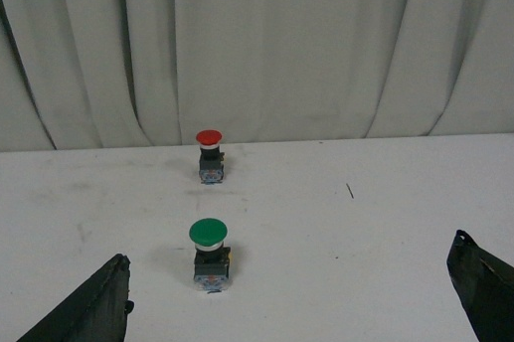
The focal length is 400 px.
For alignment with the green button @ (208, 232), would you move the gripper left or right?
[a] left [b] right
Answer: a
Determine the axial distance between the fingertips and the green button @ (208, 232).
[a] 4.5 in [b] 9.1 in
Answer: b
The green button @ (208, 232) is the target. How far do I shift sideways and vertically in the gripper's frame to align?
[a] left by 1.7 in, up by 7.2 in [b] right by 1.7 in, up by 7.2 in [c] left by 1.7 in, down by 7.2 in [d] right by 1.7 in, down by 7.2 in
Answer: c
